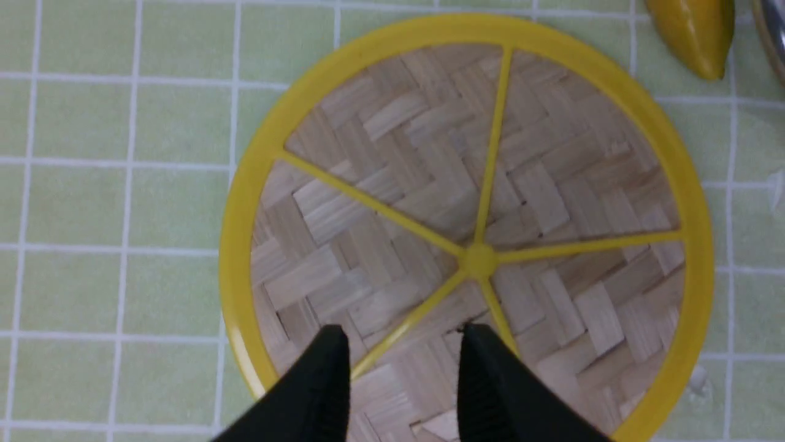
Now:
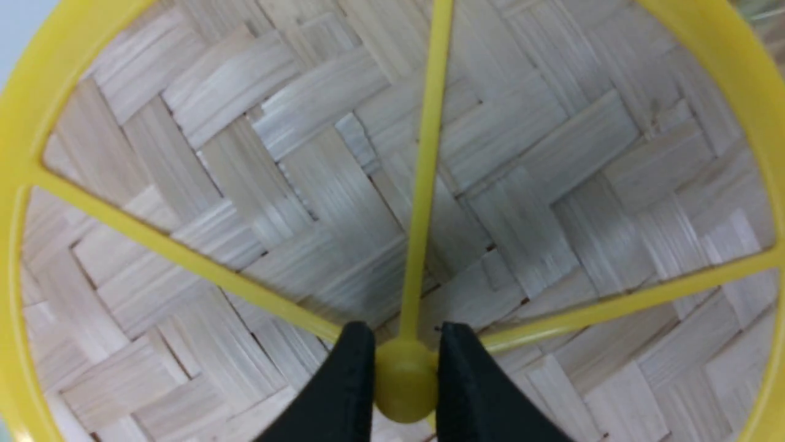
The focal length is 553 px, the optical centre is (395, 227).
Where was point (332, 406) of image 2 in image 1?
on the gripper
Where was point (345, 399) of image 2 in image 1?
on the gripper
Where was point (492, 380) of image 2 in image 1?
on the gripper
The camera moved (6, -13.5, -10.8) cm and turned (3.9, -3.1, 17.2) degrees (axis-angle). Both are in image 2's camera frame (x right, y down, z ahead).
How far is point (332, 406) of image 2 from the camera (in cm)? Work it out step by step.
Match in image 1: it moves with the camera, so can't triangulate
Estimated depth ≈ 8.2 cm
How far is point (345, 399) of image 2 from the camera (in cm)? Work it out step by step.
Match in image 1: it moves with the camera, so can't triangulate
Estimated depth ≈ 8.4 cm
